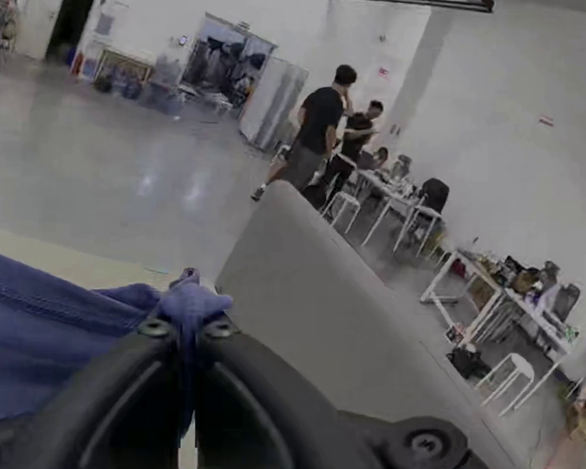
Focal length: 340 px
Of the two, pixel [392, 54] and pixel [139, 191], which is closest to the camera?
Answer:
Pixel [139, 191]
Of the two, pixel [448, 237] and pixel [248, 189], which is closest to the camera?
Answer:
Pixel [248, 189]
Of the two, pixel [24, 47] and pixel [52, 197], which is closest to the camera?
Answer:
Pixel [52, 197]
Let me know the depth of pixel [115, 59]. Round it.
Answer:
4.7 meters
How far off is pixel [139, 191] from pixel [448, 237]? Round it.
Answer:
5.4 meters
